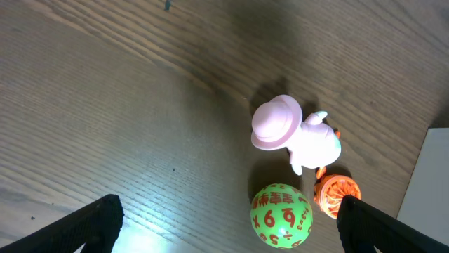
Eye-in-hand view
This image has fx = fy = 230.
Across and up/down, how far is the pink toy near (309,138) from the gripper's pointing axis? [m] 0.093m right, 0.049m down
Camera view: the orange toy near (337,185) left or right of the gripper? right
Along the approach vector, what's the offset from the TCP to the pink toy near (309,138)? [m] 0.149m
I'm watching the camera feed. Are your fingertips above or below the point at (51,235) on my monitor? above
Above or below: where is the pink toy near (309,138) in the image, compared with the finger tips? above
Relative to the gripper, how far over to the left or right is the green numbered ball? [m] 0.055m right
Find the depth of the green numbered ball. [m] 0.223m
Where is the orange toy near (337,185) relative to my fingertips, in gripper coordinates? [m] 0.135m right, 0.111m down, 0.142m forward
